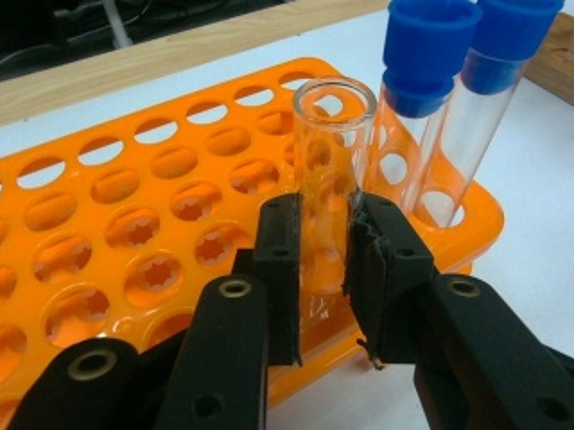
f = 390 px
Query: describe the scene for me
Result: A black two-finger gripper is holding a clear, open-topped tube at an orange rack full of round holes. Two more clear tubes with blue caps stand at the right end of the rack. Most of the other holes in view are empty.
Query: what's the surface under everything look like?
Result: It's a flat white surface, with wood-coloured edging visible toward the back.
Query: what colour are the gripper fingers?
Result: black
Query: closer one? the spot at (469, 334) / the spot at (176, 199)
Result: the spot at (469, 334)
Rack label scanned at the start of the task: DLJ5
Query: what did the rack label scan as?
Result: DLJ5
